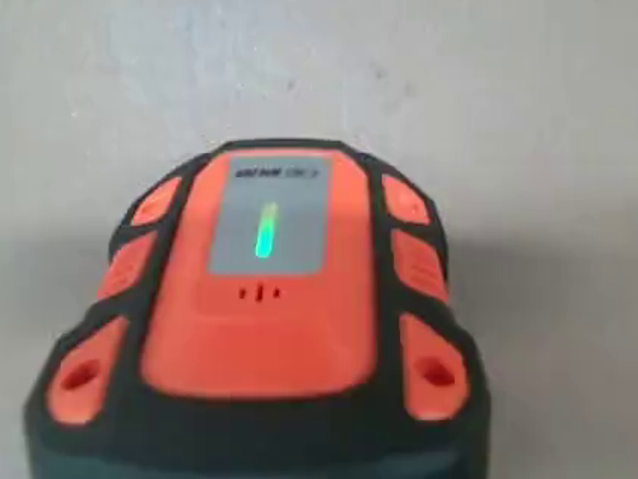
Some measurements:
Q1. Less than 8 centimeters from the camera: is that where pixel (17, 96) is?
A1. No

Q2. Work out how far pixel (587, 220) is from the camera's viewpoint. Give it in cm.
A2. 16.6 centimeters

Q3. At what distance from the camera does pixel (9, 335) appear? Give it in cm.
A3. 16.8 centimeters

